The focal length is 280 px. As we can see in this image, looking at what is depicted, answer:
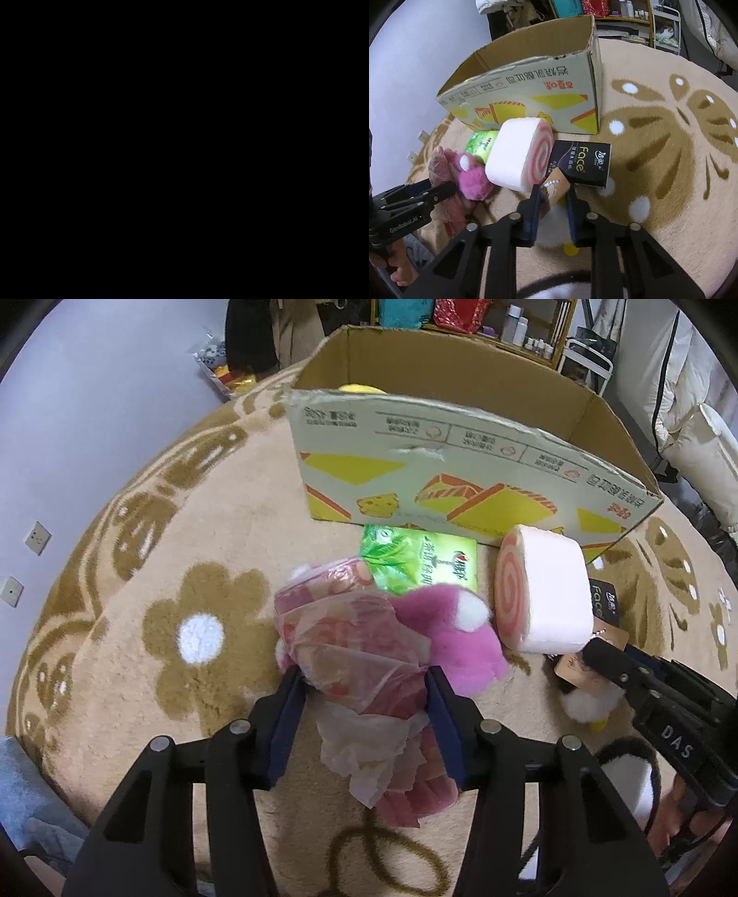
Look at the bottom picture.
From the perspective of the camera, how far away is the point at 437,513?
180 millimetres

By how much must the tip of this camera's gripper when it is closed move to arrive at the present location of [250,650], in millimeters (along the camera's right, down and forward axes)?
(-71, -3, 35)

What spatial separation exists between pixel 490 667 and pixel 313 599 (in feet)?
0.31

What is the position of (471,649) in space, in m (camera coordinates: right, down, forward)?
(0.051, 0.024, 0.129)

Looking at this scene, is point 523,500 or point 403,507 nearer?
point 523,500

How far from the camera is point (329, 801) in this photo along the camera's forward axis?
132 millimetres

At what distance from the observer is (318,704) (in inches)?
4.33

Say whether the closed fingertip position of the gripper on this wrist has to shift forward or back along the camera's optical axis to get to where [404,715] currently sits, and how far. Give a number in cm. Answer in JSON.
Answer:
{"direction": "back", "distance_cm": 2.6}

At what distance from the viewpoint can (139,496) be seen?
0.23 m

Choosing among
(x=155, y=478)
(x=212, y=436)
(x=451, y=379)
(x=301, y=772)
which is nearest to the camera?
(x=301, y=772)

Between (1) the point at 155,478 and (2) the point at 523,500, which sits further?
(1) the point at 155,478

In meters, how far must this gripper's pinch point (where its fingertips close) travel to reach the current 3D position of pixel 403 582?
0.06

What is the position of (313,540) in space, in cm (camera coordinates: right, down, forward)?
(-3.8, -4.3, 20.3)

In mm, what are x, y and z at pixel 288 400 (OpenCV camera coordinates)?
(-37, -97, 110)

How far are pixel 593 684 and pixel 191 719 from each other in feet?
0.85

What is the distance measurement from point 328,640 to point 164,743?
7.0 cm

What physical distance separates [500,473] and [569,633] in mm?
99

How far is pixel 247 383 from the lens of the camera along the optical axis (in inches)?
31.23

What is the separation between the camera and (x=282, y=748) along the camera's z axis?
7.8 cm

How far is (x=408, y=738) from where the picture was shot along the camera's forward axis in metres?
0.11

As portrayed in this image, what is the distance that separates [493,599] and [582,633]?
7.1 cm

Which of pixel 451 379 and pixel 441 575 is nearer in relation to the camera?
pixel 441 575

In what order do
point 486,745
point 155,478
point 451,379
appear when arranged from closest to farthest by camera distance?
1. point 486,745
2. point 451,379
3. point 155,478

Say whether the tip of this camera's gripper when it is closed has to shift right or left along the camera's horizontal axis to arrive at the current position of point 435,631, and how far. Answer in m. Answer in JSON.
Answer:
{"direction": "right", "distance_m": 0.033}

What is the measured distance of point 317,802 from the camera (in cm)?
13.1

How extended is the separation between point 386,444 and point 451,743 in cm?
13.7

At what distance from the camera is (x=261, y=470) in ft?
0.77
